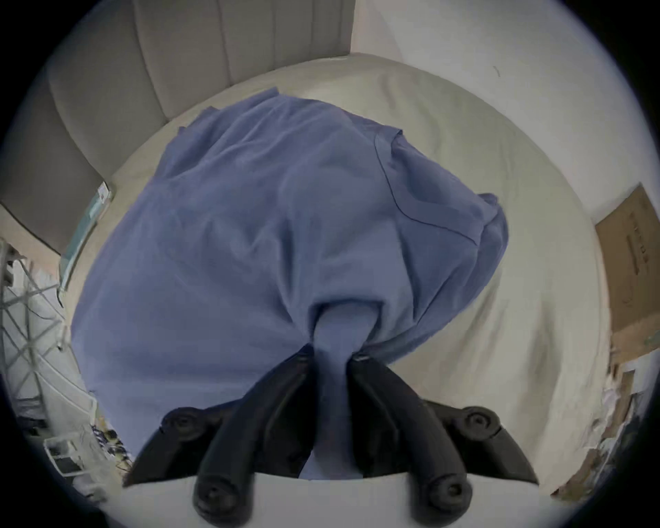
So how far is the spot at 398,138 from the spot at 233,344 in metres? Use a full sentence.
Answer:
The segment joining the spot at 398,138 and the spot at 233,344 has a length of 0.245 metres.
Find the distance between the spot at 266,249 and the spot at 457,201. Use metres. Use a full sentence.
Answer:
Measured in 3D, the distance from the spot at 266,249 to the spot at 457,201 is 0.155 metres.
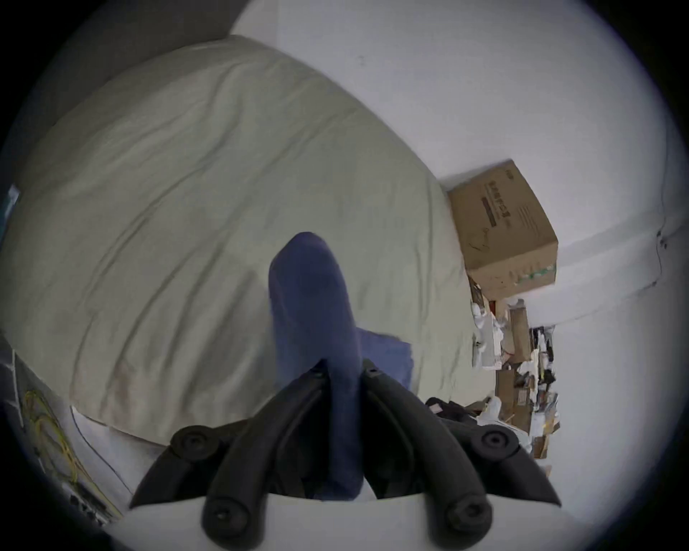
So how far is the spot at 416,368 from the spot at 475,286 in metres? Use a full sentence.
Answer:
The segment joining the spot at 416,368 and the spot at 475,286 has a length of 0.759 metres.
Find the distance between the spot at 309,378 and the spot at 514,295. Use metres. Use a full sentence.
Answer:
Measured in 3D, the distance from the spot at 309,378 to the spot at 514,295 is 1.445 metres.
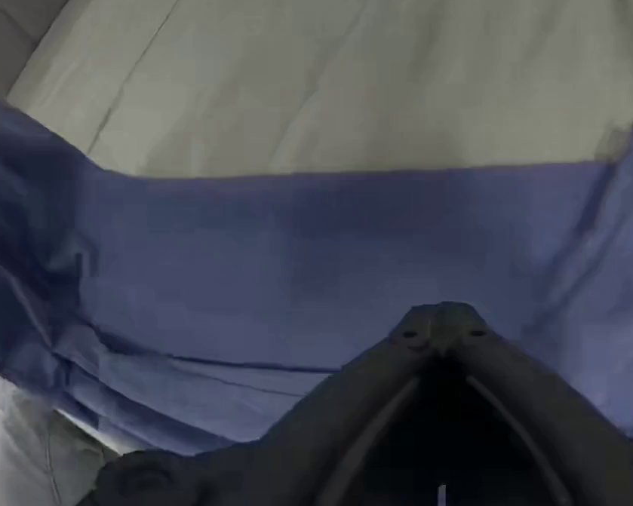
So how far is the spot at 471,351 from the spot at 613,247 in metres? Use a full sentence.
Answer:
The segment joining the spot at 471,351 and the spot at 613,247 has a length of 0.098 metres.
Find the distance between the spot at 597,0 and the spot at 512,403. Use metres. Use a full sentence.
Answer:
Measured in 3D, the distance from the spot at 597,0 to the spot at 512,403 is 0.233 metres.
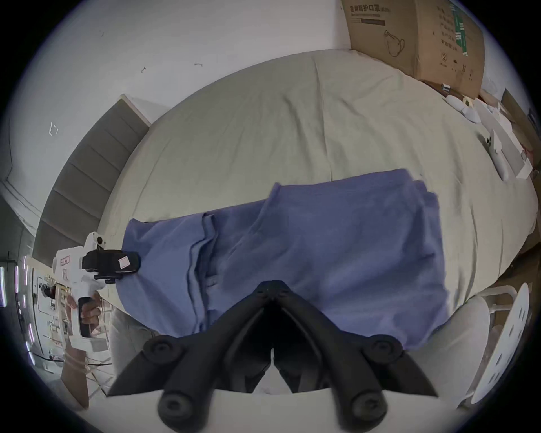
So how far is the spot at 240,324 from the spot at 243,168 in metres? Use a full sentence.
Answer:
The segment joining the spot at 240,324 and the spot at 243,168 has a length of 0.227 metres.
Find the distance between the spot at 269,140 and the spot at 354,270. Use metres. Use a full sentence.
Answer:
Measured in 3D, the distance from the spot at 269,140 to the spot at 354,270 is 0.235 metres.
